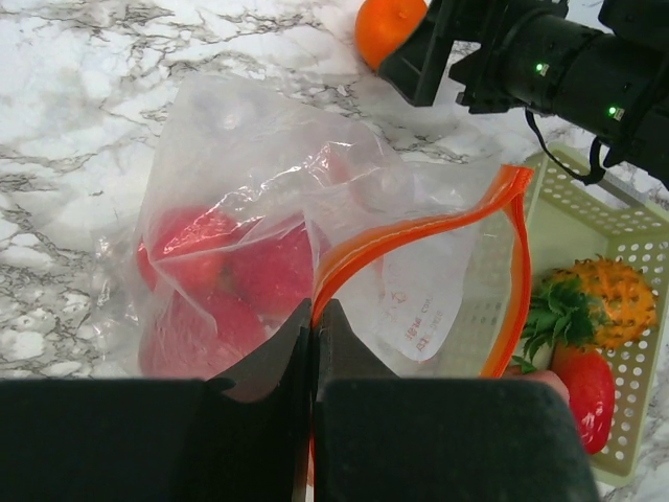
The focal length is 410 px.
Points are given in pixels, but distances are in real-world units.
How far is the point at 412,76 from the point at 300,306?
0.267 meters

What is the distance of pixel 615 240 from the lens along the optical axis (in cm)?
51.7

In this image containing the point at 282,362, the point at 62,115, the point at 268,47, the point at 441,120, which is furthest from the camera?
the point at 441,120

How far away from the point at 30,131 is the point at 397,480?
1.326ft

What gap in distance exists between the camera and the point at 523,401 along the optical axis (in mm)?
32

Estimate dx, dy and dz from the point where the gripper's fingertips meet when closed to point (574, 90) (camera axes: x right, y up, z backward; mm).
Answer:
(159, 125, -112)

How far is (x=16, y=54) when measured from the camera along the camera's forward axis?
0.325m

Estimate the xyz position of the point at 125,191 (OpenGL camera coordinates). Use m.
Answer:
(-0.180, 0.055, -0.344)

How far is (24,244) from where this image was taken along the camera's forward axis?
31.7cm

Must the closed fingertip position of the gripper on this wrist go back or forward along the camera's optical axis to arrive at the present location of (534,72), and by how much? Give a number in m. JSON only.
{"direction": "forward", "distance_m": 0.131}

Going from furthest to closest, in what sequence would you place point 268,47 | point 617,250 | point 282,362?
point 617,250, point 268,47, point 282,362

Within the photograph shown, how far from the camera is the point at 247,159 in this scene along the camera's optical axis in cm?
37.3

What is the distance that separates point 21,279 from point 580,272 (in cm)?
51.0

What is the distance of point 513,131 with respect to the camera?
1.617ft

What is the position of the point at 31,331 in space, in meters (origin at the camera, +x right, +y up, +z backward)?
(-0.238, -0.058, -0.314)

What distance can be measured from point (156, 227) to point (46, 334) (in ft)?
0.385

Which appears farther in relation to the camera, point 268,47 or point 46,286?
point 268,47

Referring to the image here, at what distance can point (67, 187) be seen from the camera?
0.330 meters

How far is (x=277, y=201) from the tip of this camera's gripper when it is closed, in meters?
0.239

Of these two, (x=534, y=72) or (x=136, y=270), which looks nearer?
(x=534, y=72)

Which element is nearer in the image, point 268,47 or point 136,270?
point 136,270

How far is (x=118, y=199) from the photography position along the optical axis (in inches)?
13.46

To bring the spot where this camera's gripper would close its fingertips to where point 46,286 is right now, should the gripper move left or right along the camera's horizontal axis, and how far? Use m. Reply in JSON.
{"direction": "left", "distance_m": 0.223}

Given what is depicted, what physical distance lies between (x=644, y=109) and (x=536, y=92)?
70 millimetres

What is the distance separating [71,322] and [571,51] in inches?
16.23

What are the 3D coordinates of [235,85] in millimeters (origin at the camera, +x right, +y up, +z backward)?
(-96, 160, -381)

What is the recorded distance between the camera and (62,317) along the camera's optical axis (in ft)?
1.055
